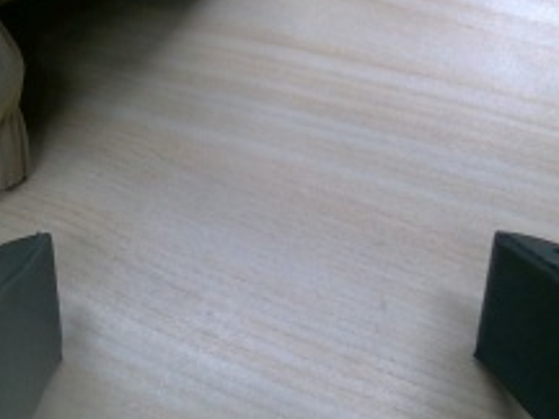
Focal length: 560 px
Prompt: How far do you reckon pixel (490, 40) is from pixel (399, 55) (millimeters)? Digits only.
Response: 24

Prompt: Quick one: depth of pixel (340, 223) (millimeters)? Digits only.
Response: 123

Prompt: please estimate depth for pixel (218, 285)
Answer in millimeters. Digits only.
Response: 115

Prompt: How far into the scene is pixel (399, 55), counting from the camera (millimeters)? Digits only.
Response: 147

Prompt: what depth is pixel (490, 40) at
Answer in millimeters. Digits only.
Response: 152

